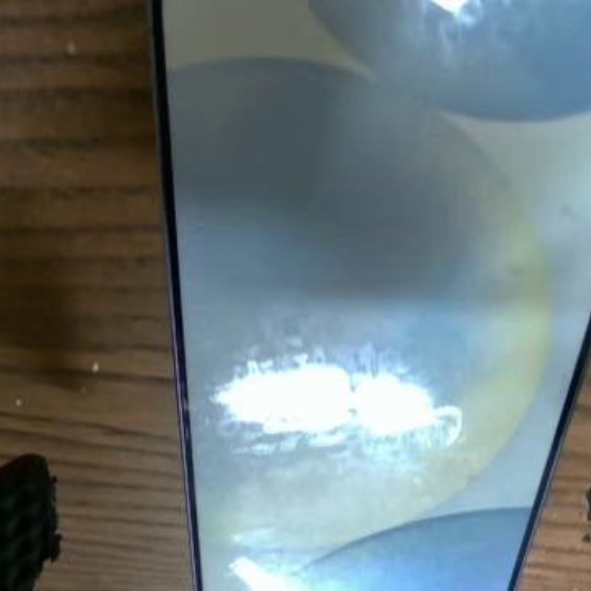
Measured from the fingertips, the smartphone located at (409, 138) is 6cm away.
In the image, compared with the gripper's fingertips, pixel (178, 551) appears lower.
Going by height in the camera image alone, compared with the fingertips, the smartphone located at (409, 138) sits higher.
